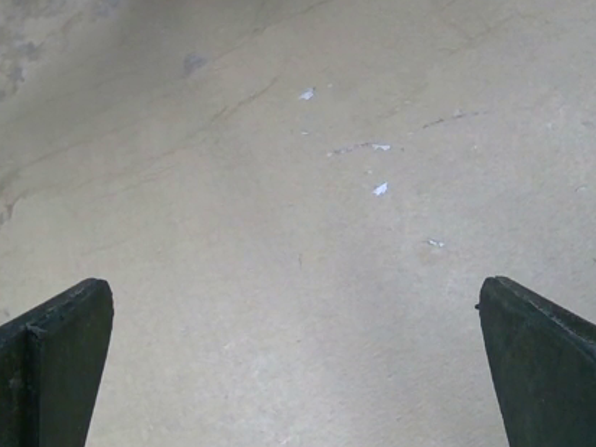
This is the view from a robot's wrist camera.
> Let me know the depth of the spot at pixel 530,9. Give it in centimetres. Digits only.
28.4
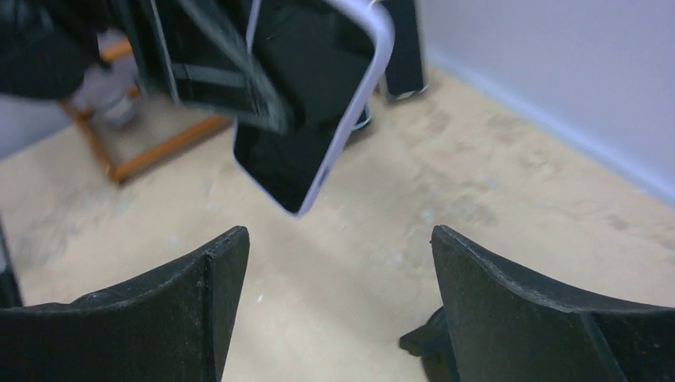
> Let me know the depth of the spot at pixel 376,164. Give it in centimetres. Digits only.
50.8
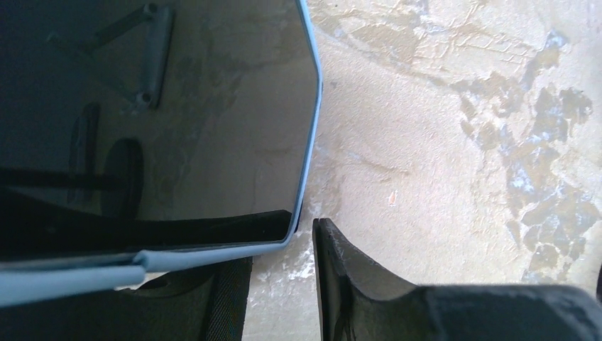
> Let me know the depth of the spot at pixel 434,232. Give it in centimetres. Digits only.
18.9
